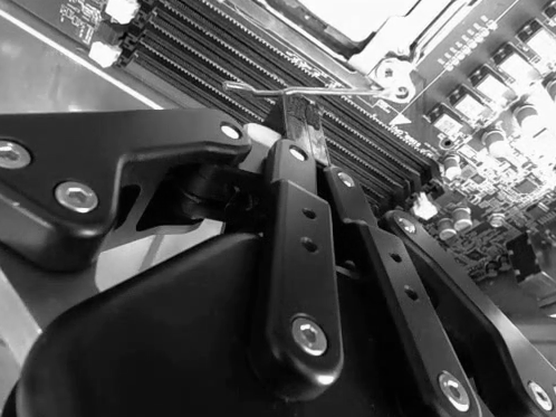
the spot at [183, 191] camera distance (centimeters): 11.4
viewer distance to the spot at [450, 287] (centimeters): 11.4
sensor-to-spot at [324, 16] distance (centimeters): 15.8
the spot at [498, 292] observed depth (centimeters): 24.0
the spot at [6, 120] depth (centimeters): 7.7
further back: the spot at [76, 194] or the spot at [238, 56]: spot at [238, 56]
